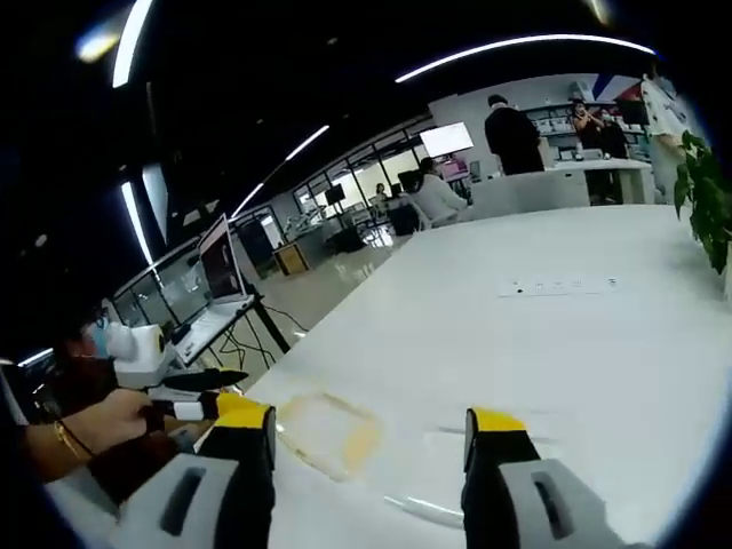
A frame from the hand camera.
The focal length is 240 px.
Of the socket strip @ (555, 286) and the container @ (332, 432), the one farther from the camera is the socket strip.
Of the point at (280, 408) and the point at (383, 427), the one farther from the camera is the point at (280, 408).
Of the point at (293, 422) and the point at (492, 208), the one farther from the camera is the point at (492, 208).
Of the point at (188, 240) and the point at (358, 289), the one farther from the camera is the point at (188, 240).
The distance from the camera to the point at (247, 395) is 47 cm.
The direct distance between the socket strip @ (555, 286) and the container @ (332, 432) works out to 47 cm.
